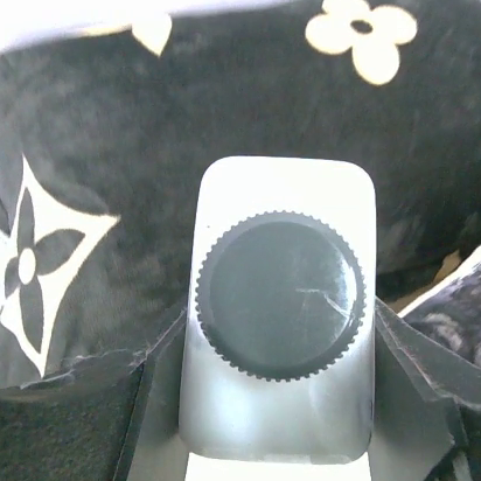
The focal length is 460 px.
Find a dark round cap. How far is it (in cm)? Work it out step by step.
Pixel: (280, 286)
Endpoints: (196, 296), (366, 296)
Apparent size = 366 - 196 = 170 px
True size ≈ 3.5 cm
Distance = focal length · true size / apparent size = 460 · 3.5 / 170 = 9.5 cm
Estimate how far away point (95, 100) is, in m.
0.363
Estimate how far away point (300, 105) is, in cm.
37.7
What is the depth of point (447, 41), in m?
0.428
